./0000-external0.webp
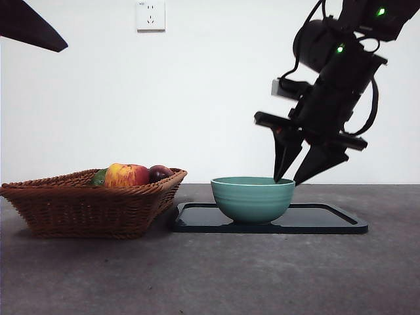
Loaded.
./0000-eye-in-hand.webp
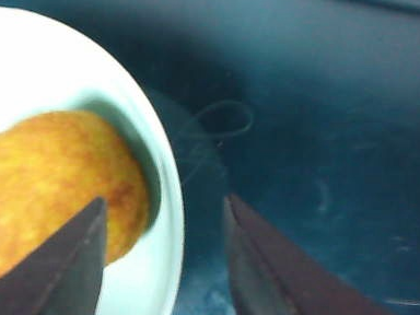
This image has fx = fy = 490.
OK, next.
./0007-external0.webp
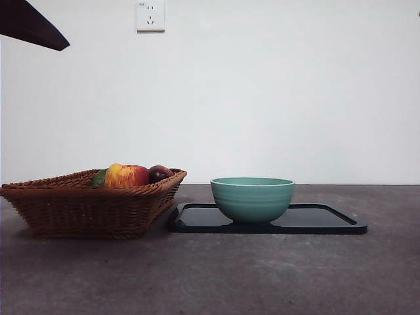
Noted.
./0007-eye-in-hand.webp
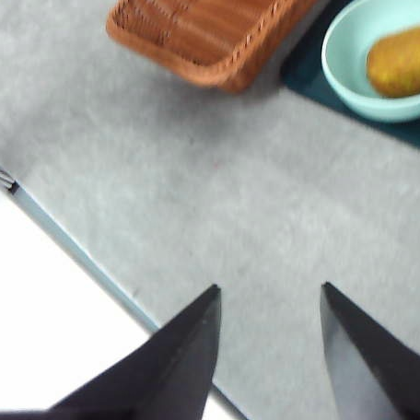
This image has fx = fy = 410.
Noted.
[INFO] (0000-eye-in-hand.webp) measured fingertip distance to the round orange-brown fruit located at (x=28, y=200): 1.6 inches
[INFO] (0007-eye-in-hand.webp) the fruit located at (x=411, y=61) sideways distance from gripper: 4.4 inches to the right
